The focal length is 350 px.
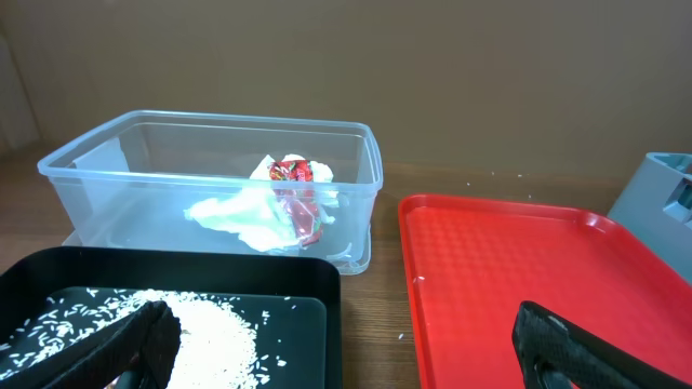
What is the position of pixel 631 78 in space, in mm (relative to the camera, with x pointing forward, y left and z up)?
(548, -451, 185)

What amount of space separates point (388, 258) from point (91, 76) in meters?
0.559

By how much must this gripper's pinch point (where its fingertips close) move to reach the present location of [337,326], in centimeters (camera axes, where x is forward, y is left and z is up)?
(17.9, 0.6, -6.9)

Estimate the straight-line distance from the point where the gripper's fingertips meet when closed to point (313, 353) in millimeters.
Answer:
205

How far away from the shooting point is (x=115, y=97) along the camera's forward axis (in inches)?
22.86

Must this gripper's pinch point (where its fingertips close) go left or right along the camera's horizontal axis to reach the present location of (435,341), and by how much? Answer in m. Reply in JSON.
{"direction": "right", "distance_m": 0.076}

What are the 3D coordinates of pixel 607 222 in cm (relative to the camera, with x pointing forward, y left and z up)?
(46.8, -35.1, -3.6)

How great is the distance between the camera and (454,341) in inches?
11.70

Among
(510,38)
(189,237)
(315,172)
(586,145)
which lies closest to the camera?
(189,237)

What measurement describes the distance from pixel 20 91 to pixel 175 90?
25.2 cm

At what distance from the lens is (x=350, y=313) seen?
1.048ft

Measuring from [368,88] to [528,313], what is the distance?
20.43 inches

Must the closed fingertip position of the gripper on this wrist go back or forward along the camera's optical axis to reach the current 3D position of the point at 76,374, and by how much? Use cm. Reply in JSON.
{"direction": "back", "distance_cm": 3.3}

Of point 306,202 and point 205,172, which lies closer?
point 306,202

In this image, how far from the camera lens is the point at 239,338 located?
0.283 meters

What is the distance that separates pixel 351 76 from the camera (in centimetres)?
55.7

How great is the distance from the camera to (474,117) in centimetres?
58.4

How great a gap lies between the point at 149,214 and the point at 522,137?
0.570 metres

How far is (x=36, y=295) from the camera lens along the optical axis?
300 mm

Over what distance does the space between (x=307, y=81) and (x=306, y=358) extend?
0.425m

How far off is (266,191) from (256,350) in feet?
0.433

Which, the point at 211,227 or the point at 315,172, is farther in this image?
the point at 315,172

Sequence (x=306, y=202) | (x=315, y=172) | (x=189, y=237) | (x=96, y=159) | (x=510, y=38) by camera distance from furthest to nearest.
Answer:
(x=510, y=38)
(x=315, y=172)
(x=96, y=159)
(x=189, y=237)
(x=306, y=202)

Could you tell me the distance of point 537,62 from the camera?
1.771ft

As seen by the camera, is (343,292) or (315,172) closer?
(343,292)

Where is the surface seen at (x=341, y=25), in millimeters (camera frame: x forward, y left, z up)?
(522, 8, 254)

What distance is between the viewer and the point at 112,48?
0.542 meters
